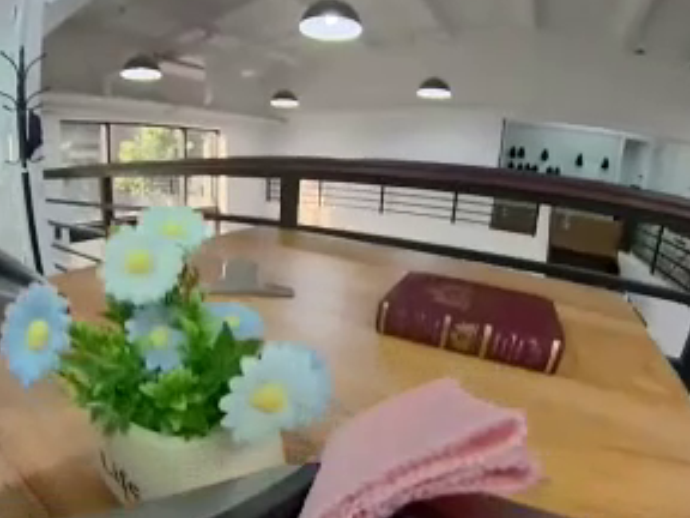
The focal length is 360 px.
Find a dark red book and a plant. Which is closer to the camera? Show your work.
Dark red book: pixel (482, 322), depth ≈ 39.9 cm
Plant: pixel (161, 339), depth ≈ 15.0 cm
Depths: 15.0 < 39.9
Answer: plant
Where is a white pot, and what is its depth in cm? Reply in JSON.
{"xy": [147, 466], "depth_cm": 16.4}
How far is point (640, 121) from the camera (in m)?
3.970
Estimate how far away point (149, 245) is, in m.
0.147
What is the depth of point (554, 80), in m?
4.250
